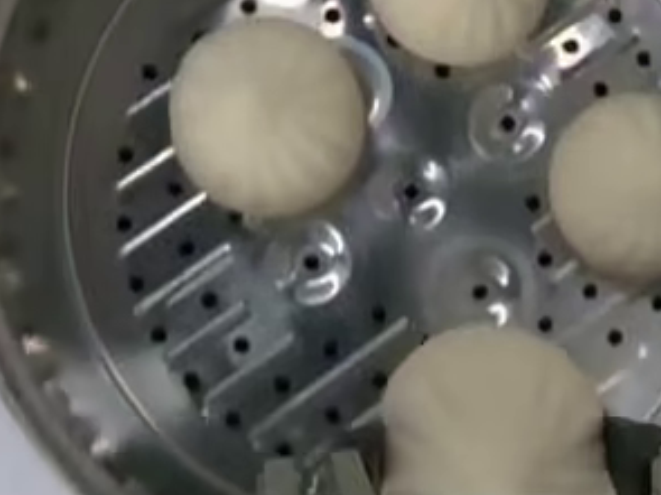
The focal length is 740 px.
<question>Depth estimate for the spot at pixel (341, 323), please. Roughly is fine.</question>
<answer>31 centimeters.</answer>
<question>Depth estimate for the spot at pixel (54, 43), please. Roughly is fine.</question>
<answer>31 centimeters.</answer>
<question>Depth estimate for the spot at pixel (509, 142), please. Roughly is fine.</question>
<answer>31 centimeters.</answer>
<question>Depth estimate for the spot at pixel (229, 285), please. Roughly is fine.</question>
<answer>32 centimeters.</answer>
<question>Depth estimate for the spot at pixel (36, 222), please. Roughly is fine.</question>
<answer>31 centimeters.</answer>
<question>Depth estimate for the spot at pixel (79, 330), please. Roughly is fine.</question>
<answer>31 centimeters.</answer>
